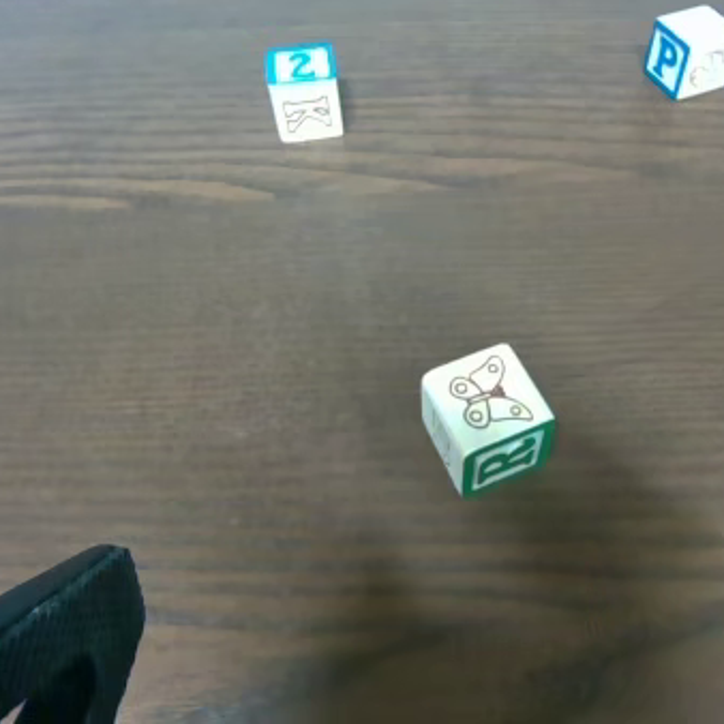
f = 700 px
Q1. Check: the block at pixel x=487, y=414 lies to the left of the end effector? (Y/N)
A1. N

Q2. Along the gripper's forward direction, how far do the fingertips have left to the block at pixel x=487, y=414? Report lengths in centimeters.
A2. 9.9

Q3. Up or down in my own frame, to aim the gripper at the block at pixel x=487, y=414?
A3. down

